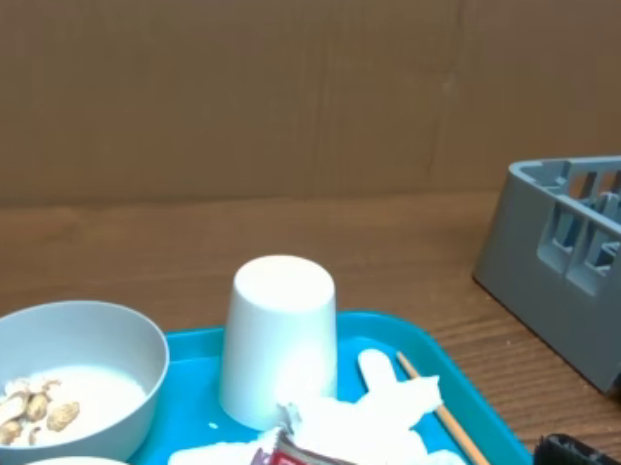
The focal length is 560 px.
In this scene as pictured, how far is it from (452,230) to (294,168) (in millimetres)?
183

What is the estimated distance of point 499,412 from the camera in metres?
0.360

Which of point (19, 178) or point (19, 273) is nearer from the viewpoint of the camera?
point (19, 273)

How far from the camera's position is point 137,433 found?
274 mm

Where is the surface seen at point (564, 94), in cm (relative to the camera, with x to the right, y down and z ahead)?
(29.8, -16.2, 69.4)

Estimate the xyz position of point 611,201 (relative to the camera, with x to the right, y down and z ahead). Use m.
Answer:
(0.260, -0.026, 0.510)

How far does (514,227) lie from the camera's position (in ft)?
1.517

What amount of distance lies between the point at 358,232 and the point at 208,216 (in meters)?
0.156

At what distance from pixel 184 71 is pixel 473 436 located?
0.421 m

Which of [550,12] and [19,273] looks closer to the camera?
[19,273]

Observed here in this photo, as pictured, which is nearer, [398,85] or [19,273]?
[19,273]

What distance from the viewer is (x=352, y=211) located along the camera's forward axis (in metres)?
0.623

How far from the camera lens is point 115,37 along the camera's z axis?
1.716ft

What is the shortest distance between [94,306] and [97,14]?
30.9cm

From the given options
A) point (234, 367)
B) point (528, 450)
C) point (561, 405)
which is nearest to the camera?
point (234, 367)

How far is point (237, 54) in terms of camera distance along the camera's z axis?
562mm

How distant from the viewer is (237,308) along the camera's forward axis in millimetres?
304

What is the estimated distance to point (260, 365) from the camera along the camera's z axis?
30.5cm

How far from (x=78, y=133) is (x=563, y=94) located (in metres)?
0.551

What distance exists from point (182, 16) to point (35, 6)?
131mm

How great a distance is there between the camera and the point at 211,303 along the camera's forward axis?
0.441 m

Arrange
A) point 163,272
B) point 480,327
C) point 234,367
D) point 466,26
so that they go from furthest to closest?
point 466,26
point 163,272
point 480,327
point 234,367

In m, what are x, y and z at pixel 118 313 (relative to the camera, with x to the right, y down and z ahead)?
(-0.118, 0.050, 0.334)
